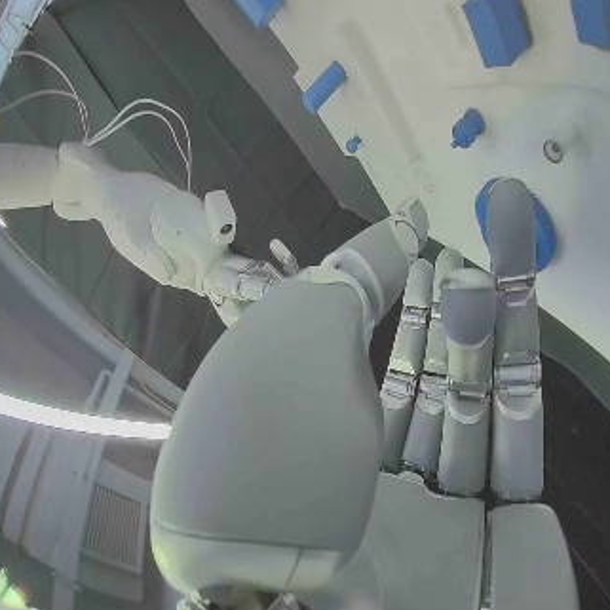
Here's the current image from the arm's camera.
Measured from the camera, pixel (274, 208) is 1069 millimetres away.
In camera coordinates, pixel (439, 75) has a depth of 109 millimetres.
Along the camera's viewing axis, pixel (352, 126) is 245 millimetres out.
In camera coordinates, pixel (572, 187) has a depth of 74 millimetres.
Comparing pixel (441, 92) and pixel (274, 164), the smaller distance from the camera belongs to pixel (441, 92).
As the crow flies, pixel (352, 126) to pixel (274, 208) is 861 millimetres.
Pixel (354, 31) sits 141 millimetres from the camera.
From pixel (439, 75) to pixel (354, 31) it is 72 millimetres.
